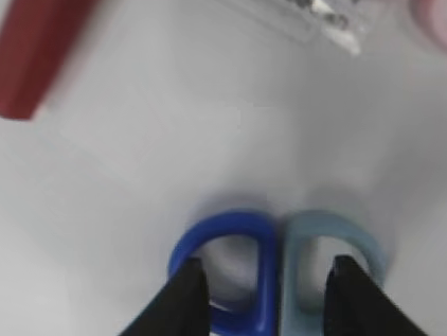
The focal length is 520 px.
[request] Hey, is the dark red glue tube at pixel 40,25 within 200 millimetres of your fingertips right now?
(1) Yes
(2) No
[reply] (1)
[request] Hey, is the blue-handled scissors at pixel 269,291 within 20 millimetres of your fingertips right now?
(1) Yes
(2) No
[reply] (1)
